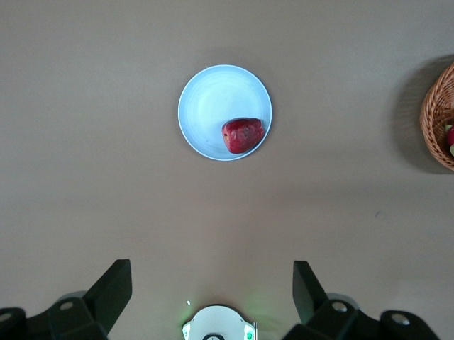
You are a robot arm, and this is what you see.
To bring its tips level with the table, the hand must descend 465 millimetres.
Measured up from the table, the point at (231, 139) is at 51 millimetres.
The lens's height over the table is 610 millimetres.
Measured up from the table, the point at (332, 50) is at 0 millimetres.
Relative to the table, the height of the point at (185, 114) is 18 millimetres.
